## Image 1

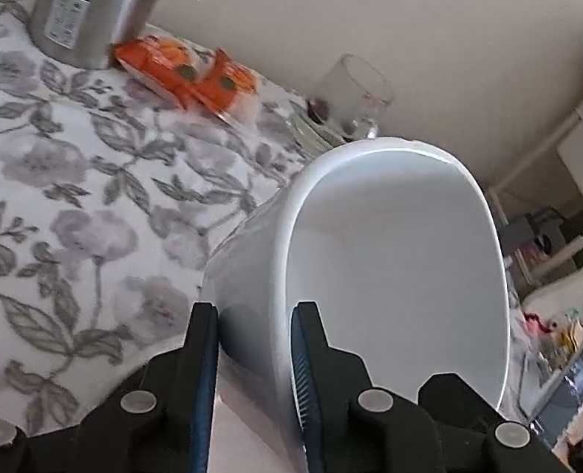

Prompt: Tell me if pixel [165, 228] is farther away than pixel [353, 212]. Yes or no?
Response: yes

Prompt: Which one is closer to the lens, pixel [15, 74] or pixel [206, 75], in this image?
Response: pixel [15, 74]

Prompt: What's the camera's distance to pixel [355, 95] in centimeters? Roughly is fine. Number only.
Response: 48

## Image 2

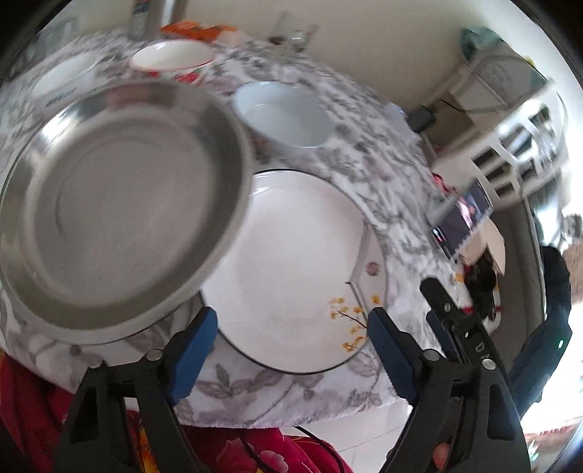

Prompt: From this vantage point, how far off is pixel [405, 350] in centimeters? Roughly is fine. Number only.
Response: 7

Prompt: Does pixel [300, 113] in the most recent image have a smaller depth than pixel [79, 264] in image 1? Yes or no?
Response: yes

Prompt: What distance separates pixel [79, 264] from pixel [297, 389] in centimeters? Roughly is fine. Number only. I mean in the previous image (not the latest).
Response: 26

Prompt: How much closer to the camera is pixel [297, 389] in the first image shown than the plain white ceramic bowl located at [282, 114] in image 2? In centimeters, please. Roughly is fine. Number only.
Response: 14

